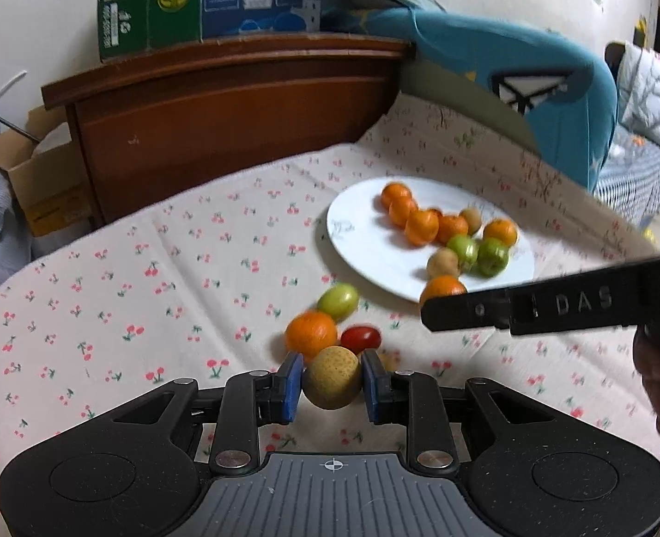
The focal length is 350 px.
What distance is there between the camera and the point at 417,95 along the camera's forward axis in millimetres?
465

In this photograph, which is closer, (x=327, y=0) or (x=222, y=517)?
(x=222, y=517)

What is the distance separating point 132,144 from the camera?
1.096 feet

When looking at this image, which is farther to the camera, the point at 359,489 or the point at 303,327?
the point at 303,327

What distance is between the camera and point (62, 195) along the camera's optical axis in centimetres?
41.0

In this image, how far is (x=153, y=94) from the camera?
12.28 inches

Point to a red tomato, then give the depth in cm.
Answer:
(361, 338), 21.8 cm

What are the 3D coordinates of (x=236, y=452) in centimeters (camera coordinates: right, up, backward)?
(-1.9, -3.8, -6.2)

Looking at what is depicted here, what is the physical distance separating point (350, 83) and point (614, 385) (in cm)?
47.3

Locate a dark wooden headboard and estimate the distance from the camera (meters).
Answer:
(232, 108), 0.377 meters

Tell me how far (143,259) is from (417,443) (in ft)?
0.940

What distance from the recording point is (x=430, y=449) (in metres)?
0.063

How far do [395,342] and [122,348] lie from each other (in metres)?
0.196

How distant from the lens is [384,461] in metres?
0.060

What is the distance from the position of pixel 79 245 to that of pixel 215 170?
0.200 m

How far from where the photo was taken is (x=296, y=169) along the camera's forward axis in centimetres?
41.7

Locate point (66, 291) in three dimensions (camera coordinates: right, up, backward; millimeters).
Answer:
(-235, -19, -241)

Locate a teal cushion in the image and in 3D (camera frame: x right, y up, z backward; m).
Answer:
(541, 66), at (0.238, 0.230, -0.286)

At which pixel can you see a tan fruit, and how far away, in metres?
(332, 383), 0.131 metres

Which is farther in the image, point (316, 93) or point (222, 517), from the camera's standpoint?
point (316, 93)

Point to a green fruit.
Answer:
(338, 300)

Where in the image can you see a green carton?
(148,2)

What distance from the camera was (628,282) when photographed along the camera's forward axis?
0.244 ft
